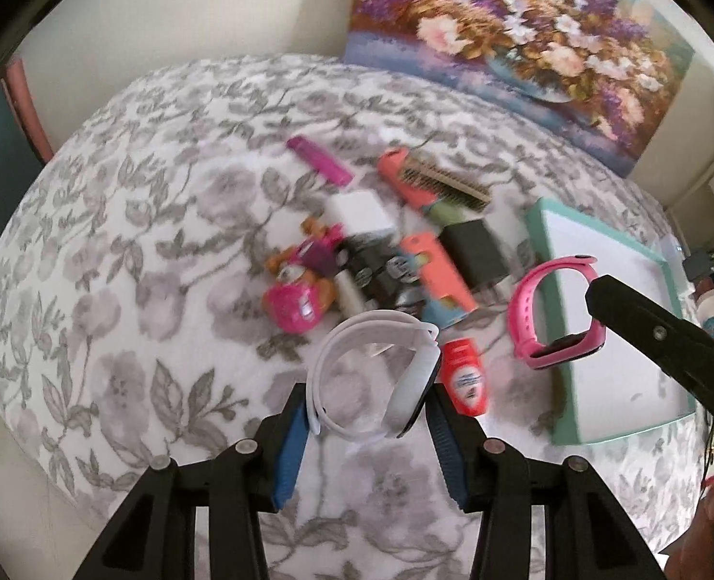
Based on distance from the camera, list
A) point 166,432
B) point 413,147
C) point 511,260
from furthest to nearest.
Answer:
1. point 413,147
2. point 511,260
3. point 166,432

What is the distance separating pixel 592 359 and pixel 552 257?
105mm

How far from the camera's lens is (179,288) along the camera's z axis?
199 millimetres

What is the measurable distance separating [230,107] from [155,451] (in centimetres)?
39.4

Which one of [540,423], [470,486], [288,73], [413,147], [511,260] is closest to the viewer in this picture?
[470,486]

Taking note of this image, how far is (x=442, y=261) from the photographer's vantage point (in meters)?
0.207

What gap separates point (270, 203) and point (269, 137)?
10.5cm

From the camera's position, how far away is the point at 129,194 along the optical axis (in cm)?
23.9

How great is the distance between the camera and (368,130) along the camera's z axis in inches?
11.93

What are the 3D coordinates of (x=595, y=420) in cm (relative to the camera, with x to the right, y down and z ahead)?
(21.4, 11.1, 17.9)

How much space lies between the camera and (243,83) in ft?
1.155

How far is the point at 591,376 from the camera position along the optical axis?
7.76 inches

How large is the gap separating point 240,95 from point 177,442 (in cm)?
42.1

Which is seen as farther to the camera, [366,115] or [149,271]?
[366,115]

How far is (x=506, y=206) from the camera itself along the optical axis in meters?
0.272

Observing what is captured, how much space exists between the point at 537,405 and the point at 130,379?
0.311 m

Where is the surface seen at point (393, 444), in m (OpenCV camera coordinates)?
(0.023, 0.097, 0.167)

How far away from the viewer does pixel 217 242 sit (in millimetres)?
220

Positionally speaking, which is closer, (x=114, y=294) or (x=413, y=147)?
(x=114, y=294)

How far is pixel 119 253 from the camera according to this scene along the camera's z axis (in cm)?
20.8

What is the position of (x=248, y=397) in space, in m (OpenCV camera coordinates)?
(-0.071, 0.067, 0.172)

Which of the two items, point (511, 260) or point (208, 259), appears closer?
point (208, 259)

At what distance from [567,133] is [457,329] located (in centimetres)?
47.8
